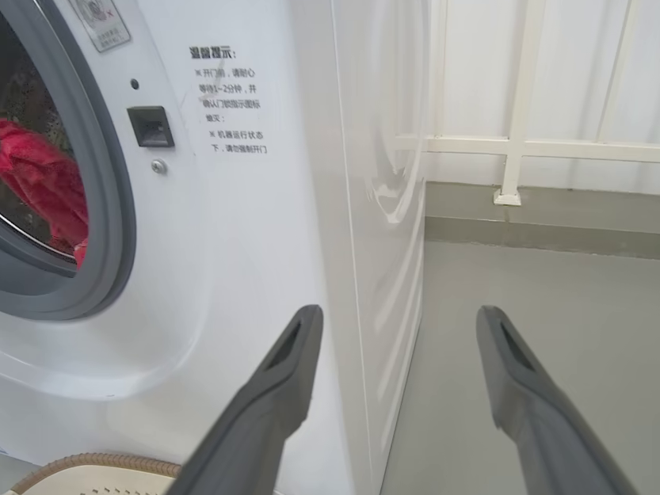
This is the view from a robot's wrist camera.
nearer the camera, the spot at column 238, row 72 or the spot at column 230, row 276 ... The spot at column 238, row 72
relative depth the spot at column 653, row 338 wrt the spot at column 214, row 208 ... 16.6 inches
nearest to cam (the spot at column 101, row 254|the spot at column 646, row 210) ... The spot at column 101, row 254
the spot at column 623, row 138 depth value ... 38.9 inches
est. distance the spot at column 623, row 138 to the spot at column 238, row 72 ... 46.6 inches
